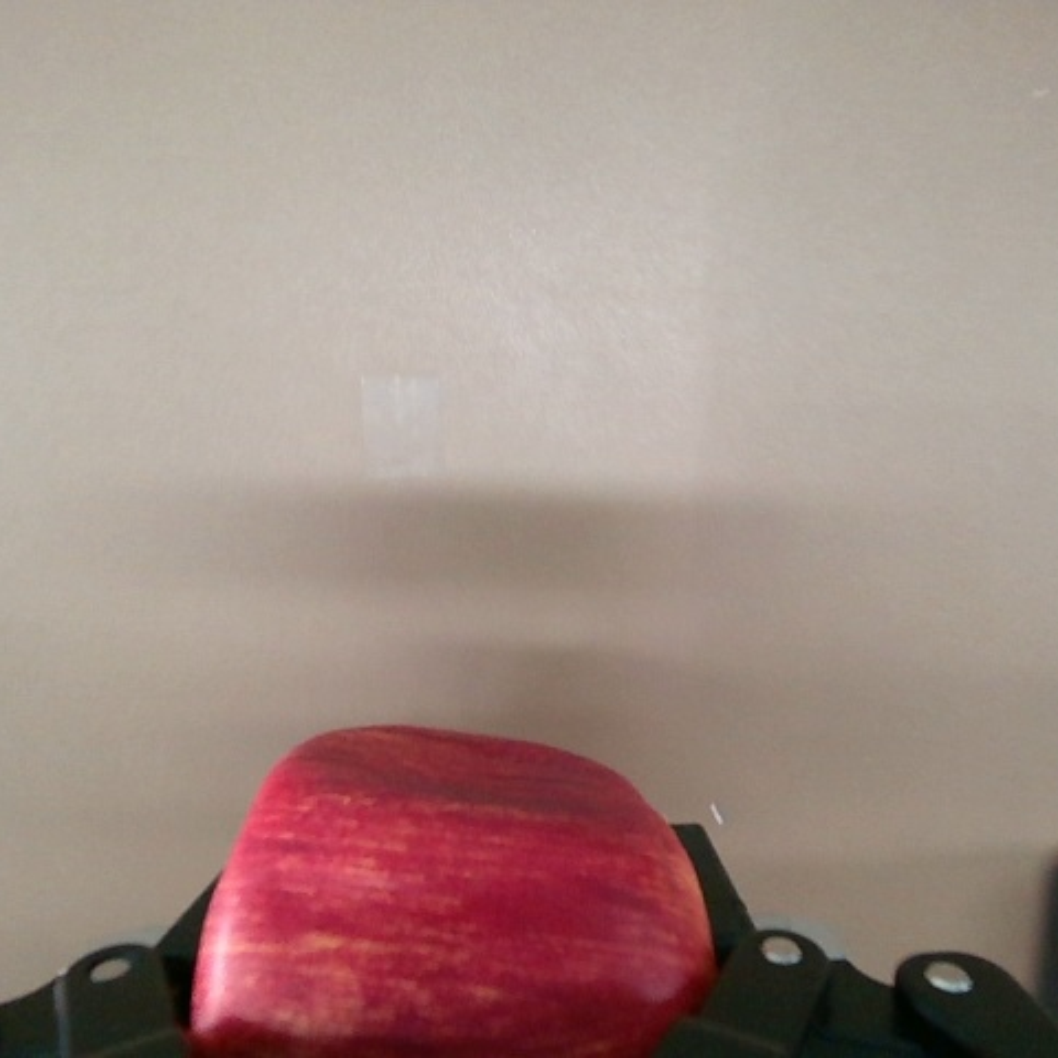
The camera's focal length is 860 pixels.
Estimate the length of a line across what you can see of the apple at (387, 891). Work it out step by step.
True size ~ 6.1 cm
Opposite edges: (217, 891), (699, 891)
Size in pixels = 699 - 217 = 482 px
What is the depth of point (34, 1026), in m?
0.10
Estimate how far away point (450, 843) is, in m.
0.10
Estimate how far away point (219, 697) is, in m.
0.27
